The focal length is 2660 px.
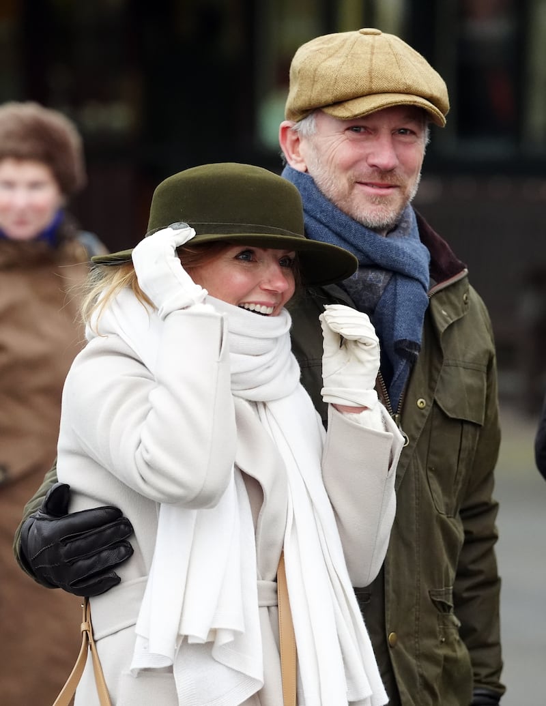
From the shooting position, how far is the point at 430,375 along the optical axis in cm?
645

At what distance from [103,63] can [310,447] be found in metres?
24.1

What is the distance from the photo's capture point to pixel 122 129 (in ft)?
96.0

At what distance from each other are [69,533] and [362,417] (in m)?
0.65

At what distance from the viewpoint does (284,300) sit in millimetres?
5586

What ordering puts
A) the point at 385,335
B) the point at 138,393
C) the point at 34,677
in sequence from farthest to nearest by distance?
the point at 34,677, the point at 385,335, the point at 138,393

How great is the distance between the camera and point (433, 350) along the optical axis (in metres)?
6.50

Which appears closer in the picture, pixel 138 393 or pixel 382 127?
pixel 138 393

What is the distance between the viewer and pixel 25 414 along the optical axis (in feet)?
31.4

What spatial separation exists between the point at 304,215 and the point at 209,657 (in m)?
1.54

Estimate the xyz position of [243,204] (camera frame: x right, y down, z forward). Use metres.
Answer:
(-0.06, -0.30, 5.40)

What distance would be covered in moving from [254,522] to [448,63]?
23.8 m

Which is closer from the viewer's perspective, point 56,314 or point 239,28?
point 56,314

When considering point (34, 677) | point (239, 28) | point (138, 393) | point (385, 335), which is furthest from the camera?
point (239, 28)

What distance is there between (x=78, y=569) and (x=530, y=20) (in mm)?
23630

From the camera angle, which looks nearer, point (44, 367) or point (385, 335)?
point (385, 335)

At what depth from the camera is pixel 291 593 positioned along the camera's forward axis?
5.18 m

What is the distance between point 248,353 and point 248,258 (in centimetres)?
23

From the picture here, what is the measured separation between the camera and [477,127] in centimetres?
2883

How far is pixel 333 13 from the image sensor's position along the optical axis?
28625 millimetres

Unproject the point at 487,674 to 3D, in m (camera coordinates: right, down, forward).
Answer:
(0.56, 0.84, 6.94)

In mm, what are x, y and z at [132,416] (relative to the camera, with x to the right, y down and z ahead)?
(-267, 120, 5043)

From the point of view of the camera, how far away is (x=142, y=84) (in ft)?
95.5
